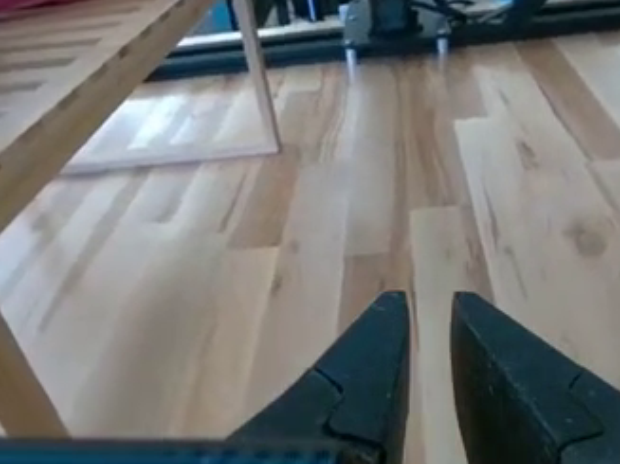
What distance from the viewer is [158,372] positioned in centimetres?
34.5

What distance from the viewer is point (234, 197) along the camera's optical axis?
19.46 inches

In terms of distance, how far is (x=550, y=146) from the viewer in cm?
47.3

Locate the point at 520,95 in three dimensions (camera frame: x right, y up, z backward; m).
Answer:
(0.201, 0.130, -0.564)

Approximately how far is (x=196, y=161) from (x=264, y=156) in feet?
0.207

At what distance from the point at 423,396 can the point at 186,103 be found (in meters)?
0.493

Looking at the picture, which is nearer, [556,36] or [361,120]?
[361,120]

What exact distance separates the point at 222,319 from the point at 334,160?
198mm

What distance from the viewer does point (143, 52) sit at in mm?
281

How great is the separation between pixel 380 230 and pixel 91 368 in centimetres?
19.5

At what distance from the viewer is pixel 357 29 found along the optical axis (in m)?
0.719

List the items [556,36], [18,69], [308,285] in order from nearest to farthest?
[18,69]
[308,285]
[556,36]

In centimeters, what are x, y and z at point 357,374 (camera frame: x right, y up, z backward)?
(0.6, -1.7, -7.3)

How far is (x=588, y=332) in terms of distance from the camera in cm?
30.3

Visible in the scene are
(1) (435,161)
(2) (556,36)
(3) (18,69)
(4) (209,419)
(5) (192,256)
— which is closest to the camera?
(3) (18,69)

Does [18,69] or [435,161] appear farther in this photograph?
[435,161]

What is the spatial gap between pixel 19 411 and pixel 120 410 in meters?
0.150

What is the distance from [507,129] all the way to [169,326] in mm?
320

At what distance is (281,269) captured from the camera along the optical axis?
1.319 ft

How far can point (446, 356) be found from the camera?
12.24 inches

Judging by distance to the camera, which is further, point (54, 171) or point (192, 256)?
point (192, 256)

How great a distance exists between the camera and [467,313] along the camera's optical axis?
9.4cm

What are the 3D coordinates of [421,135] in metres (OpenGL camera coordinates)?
(0.099, 0.085, -0.529)
